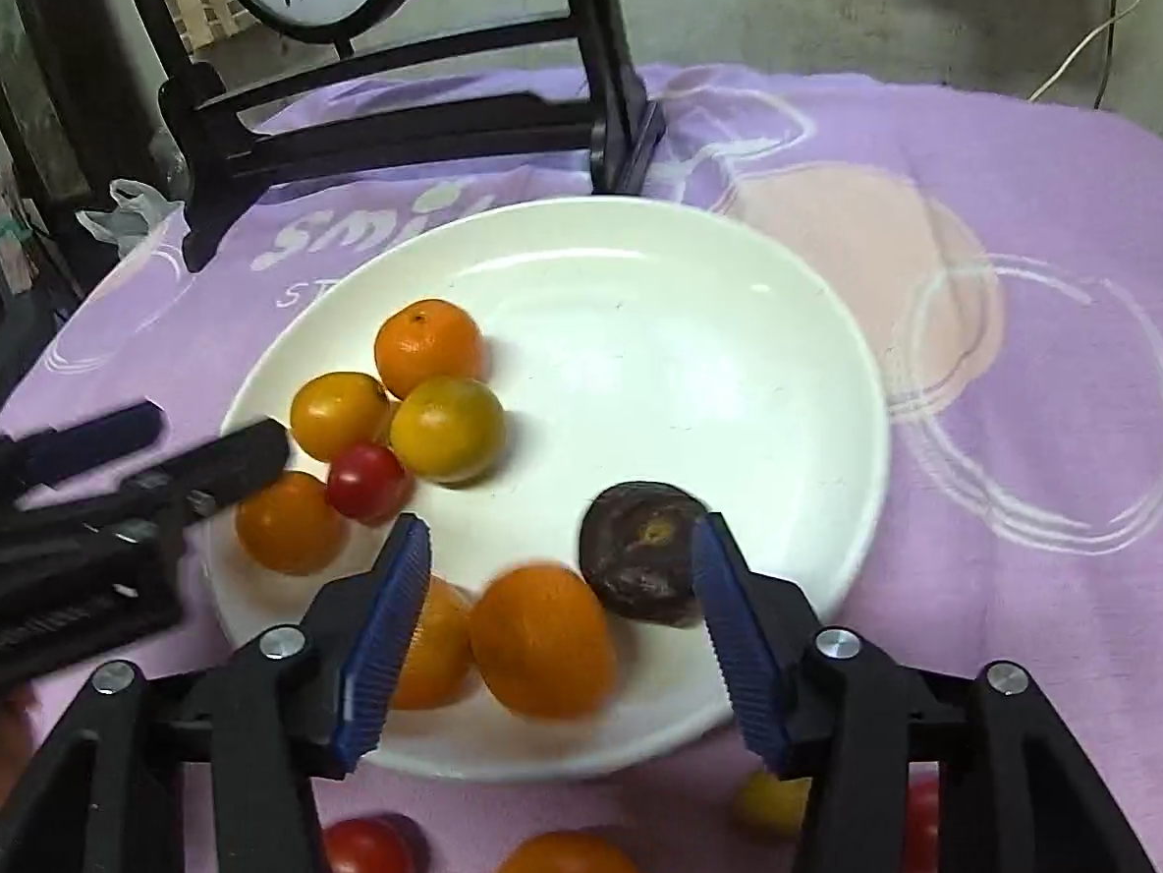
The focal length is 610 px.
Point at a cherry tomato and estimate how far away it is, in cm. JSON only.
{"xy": [365, 486], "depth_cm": 20.6}
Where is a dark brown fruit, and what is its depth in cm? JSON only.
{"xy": [638, 526], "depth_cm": 17.1}
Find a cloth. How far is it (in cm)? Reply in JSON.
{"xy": [1070, 482], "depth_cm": 15.9}
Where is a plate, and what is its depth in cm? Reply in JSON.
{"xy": [666, 344], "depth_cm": 24.8}
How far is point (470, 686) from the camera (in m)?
0.158
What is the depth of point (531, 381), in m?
0.253
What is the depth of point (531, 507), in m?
0.212
